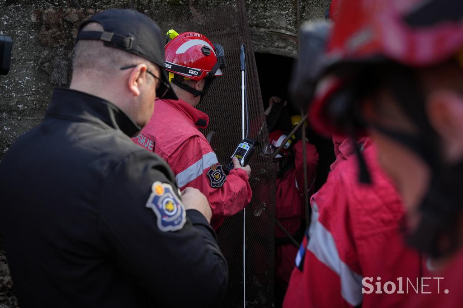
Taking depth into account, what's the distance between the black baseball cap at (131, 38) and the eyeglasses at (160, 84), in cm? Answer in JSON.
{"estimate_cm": 17}
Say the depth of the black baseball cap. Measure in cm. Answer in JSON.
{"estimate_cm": 148}
